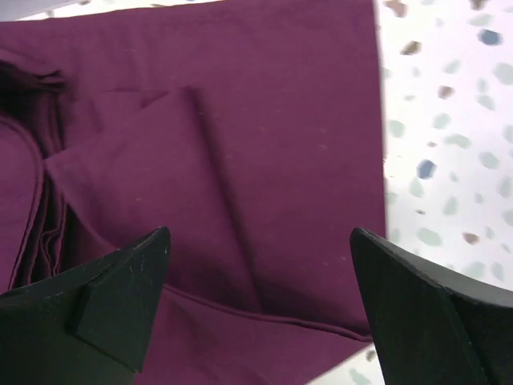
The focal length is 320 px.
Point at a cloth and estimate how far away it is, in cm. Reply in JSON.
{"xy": [220, 123], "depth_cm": 27.2}
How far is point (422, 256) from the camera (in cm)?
25.8
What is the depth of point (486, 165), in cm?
25.2
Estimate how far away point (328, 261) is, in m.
0.264
